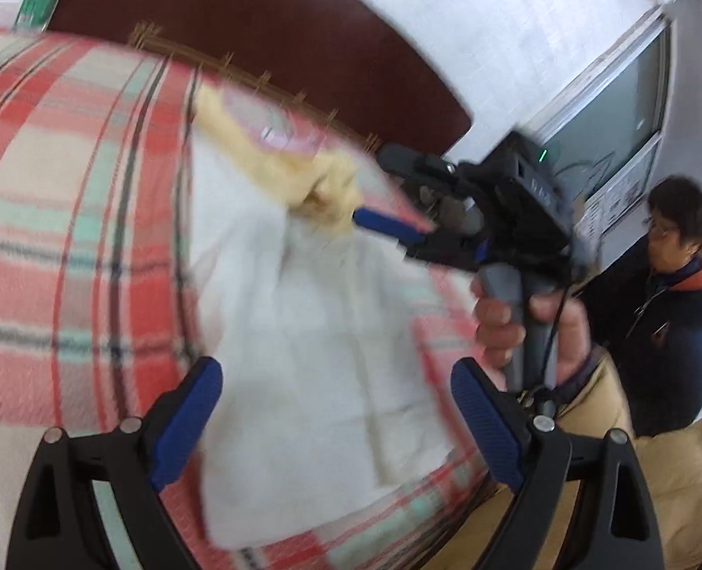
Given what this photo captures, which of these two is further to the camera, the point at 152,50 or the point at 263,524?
the point at 152,50

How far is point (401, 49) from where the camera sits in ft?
1.401

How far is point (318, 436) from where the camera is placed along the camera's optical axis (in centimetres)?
16.2

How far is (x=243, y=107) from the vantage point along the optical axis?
13.40 inches

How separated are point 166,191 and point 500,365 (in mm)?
267

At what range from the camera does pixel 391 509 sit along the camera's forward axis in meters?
0.166

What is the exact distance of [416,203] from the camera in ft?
1.843

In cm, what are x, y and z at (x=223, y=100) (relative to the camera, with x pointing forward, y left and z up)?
(31.4, 15.8, 23.2)

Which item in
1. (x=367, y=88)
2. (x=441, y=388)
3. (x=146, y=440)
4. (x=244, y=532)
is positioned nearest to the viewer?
(x=146, y=440)

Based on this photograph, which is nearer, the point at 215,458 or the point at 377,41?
the point at 215,458

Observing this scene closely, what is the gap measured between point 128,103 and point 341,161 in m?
0.249

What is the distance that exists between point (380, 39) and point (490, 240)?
433 millimetres

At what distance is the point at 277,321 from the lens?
19.3 centimetres

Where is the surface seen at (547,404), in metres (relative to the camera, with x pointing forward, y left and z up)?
(0.166, -0.133, -0.080)

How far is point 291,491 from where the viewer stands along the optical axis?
0.426 ft

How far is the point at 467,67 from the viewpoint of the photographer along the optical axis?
0.521 meters

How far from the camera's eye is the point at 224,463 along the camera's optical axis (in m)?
0.116

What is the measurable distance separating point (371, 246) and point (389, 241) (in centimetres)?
6.6

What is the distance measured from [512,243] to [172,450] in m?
0.212

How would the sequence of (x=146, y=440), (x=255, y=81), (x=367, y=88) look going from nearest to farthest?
(x=146, y=440) < (x=255, y=81) < (x=367, y=88)

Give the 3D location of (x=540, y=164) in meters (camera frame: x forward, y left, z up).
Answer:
(0.169, -0.130, 0.080)

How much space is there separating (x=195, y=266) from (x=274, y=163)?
0.454 feet

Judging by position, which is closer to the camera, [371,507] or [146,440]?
[146,440]
